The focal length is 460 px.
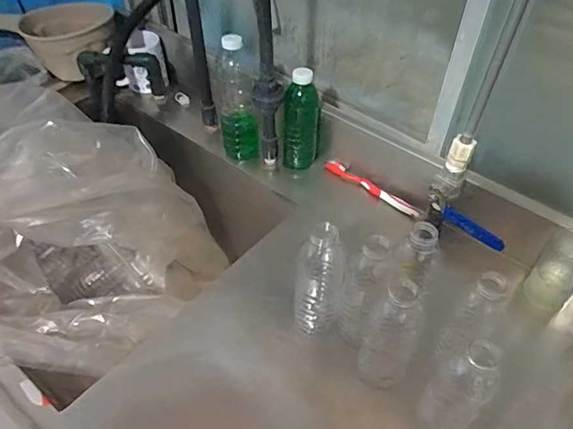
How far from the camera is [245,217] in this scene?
113.9cm

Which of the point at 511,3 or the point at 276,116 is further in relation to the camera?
the point at 276,116

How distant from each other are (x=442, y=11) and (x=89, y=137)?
560 millimetres

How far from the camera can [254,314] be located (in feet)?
1.975

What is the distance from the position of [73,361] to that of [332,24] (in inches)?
26.98

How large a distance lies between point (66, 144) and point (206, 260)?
301mm

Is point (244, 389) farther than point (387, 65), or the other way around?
point (387, 65)

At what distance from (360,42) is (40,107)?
54.4 cm

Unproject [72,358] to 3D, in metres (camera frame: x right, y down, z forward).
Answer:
(-0.275, 0.186, 0.612)

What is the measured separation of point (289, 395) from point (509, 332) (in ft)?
1.124

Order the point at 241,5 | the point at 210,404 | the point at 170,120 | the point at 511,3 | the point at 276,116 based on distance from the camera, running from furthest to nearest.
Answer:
the point at 170,120, the point at 241,5, the point at 276,116, the point at 511,3, the point at 210,404

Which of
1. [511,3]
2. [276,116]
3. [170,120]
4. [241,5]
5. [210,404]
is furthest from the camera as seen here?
[170,120]

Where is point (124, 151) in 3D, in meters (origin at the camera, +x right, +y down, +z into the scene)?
(-0.254, -0.100, 0.744)

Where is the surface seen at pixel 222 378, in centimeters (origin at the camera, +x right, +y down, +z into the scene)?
(-7.6, 19.6, 55.4)

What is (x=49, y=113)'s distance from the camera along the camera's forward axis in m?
0.779

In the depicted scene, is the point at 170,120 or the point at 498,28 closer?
the point at 498,28

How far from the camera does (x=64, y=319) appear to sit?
63.3 cm

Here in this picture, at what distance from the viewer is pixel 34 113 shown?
2.488ft

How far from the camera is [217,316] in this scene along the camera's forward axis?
60.2cm

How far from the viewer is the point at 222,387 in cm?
54.8

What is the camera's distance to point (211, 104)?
86.3 cm

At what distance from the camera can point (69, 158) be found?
69.4cm

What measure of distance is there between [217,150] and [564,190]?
1.976ft
